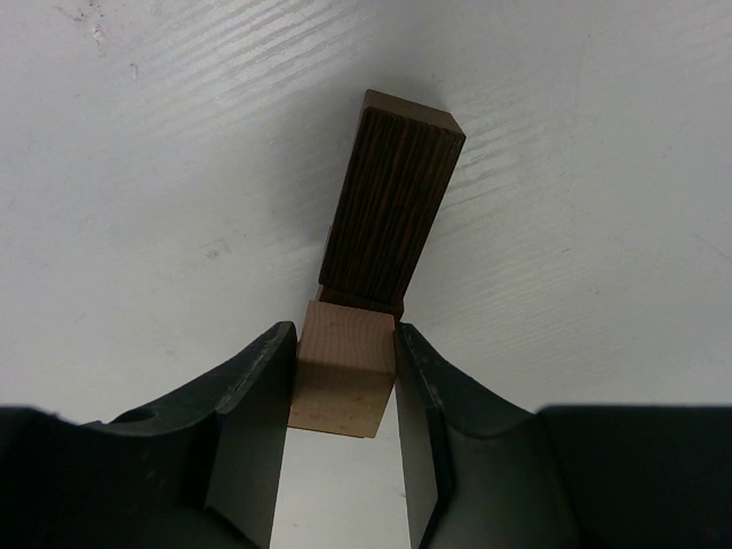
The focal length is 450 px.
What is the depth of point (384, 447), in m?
0.24
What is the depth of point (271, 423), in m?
0.11
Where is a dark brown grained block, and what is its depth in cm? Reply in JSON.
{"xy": [407, 145], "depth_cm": 12.4}
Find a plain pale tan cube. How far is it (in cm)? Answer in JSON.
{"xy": [347, 366], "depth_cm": 13.2}
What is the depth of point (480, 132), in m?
0.15
